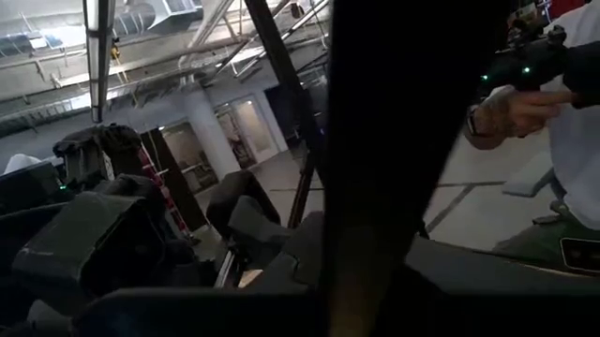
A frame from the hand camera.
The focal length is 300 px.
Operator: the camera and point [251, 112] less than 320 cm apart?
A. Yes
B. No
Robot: B.
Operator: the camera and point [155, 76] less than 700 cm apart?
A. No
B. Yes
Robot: B.
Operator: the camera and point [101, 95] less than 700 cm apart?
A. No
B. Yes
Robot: B.
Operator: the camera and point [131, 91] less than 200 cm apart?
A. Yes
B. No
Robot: B.
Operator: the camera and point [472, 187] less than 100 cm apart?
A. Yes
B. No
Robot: B.
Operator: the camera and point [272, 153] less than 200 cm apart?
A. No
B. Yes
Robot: A.
